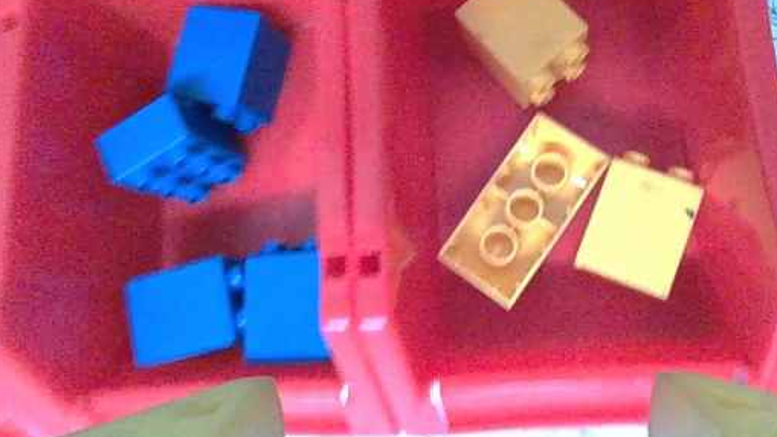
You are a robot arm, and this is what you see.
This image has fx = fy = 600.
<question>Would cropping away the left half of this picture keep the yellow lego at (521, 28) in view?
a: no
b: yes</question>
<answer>b</answer>
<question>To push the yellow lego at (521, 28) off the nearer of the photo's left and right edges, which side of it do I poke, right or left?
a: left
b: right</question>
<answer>a</answer>
